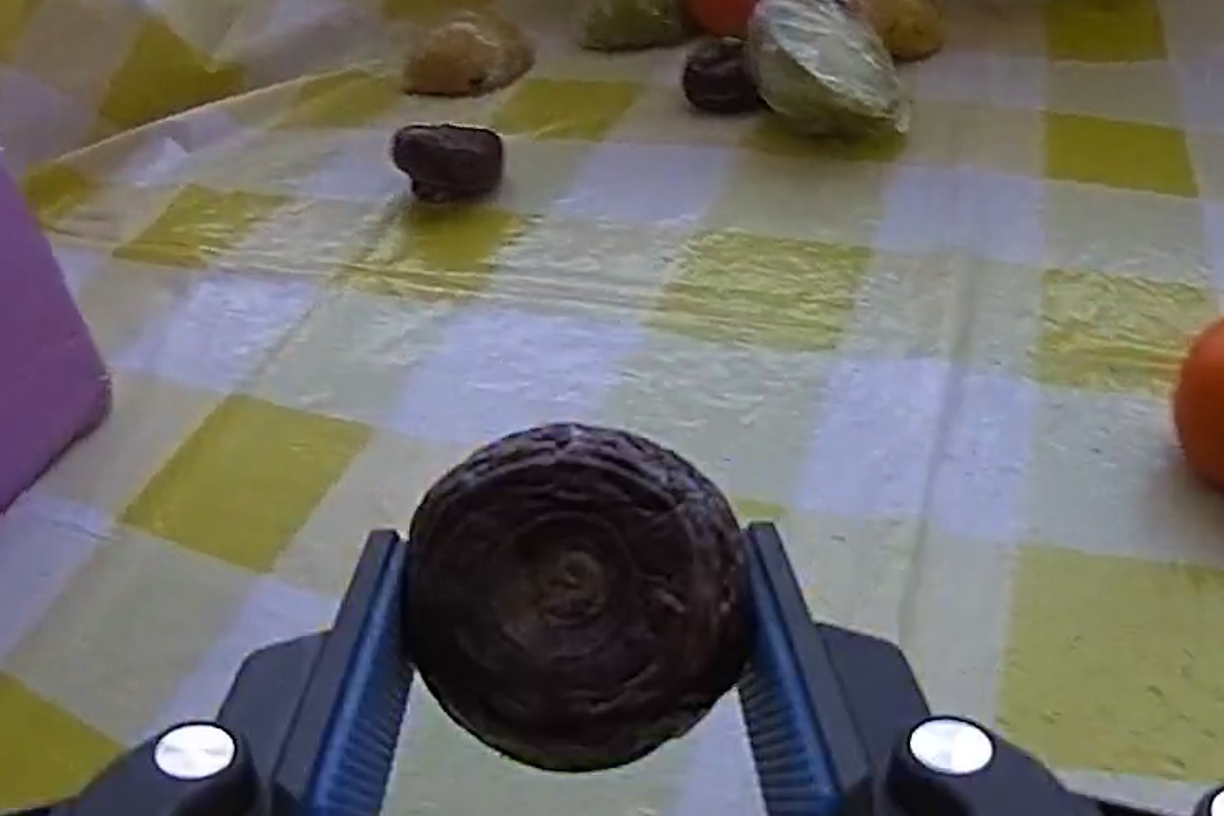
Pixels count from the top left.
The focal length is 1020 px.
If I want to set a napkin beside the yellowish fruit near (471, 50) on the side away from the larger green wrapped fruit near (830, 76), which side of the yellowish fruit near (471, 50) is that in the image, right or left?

Left

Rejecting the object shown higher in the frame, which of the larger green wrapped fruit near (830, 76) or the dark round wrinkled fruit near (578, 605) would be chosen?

The dark round wrinkled fruit

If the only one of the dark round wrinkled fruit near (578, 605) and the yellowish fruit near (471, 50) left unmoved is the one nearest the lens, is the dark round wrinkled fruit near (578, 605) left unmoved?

Yes

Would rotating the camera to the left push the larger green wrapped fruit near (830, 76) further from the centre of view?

Yes

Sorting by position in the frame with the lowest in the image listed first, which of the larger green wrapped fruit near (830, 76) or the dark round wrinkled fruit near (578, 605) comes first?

The dark round wrinkled fruit

